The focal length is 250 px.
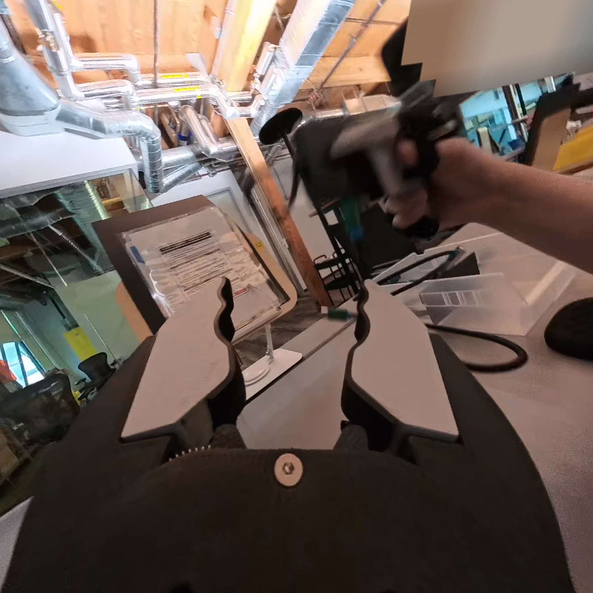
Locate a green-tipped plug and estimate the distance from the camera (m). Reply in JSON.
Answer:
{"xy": [338, 313], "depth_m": 0.335}

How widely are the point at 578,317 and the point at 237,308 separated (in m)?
0.536

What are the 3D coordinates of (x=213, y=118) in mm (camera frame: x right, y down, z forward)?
(-1086, -2328, 3259)

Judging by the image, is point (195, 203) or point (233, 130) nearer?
point (195, 203)

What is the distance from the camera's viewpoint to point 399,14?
12.546 ft

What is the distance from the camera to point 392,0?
332.4 centimetres

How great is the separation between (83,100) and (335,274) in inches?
158.95

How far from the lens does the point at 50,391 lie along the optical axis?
8.299ft

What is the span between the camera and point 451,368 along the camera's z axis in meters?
0.076

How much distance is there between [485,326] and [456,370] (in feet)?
1.289

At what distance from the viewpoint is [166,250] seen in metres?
0.544

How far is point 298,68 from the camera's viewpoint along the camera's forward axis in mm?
2585

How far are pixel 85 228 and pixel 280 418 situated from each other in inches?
210.76

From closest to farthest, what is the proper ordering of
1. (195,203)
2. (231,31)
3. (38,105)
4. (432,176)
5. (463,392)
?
1. (463,392)
2. (432,176)
3. (195,203)
4. (38,105)
5. (231,31)

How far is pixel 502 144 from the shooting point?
4.414 metres

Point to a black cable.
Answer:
[521, 356]

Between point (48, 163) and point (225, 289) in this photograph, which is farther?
point (48, 163)

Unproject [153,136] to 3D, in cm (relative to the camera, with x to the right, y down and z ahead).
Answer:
(-144.2, -161.6, 250.6)

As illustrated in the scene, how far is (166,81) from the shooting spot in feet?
8.254
